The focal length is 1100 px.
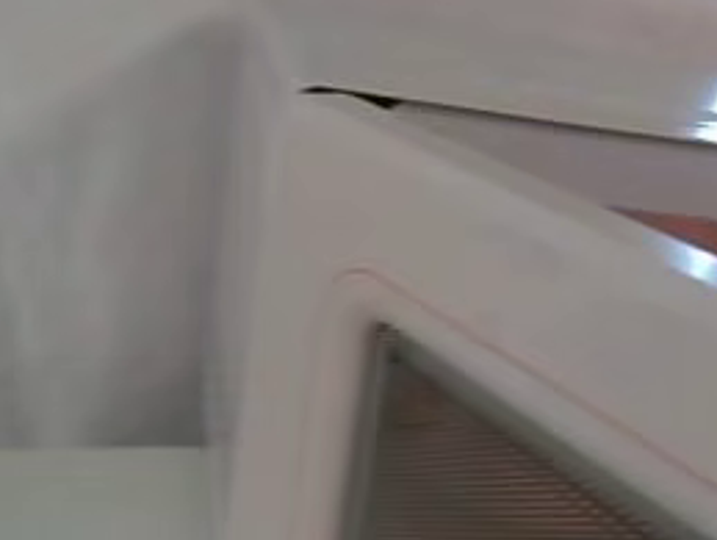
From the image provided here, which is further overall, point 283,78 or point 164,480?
point 164,480

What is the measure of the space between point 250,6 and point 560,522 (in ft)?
1.496

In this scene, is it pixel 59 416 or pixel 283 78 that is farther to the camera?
pixel 59 416

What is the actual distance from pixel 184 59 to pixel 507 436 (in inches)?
16.92

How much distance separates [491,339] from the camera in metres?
0.280

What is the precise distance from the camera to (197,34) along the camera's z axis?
65.6 centimetres

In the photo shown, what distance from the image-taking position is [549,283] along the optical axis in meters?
0.261

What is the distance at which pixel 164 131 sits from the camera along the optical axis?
2.198ft

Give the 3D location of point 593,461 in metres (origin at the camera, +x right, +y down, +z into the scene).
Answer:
(0.056, 0.045, 0.255)

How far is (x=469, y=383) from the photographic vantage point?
0.980ft

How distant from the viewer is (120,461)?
2.095 ft

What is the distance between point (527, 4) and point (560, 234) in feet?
1.507

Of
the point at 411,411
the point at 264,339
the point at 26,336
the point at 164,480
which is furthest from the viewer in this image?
the point at 26,336

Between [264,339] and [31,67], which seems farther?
[31,67]

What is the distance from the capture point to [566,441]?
0.263 metres

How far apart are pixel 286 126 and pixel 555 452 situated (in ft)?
0.471

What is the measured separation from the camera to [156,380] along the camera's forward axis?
0.720m

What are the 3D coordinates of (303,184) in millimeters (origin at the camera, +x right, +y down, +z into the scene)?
(-16, -26, 349)

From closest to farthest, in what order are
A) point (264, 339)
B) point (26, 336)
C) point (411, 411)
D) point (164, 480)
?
point (411, 411)
point (264, 339)
point (164, 480)
point (26, 336)

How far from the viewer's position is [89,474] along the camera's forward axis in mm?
621

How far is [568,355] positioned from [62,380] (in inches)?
19.87

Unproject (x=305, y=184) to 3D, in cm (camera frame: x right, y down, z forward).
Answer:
(-1.5, -2.6, 34.8)

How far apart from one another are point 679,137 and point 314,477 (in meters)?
0.170
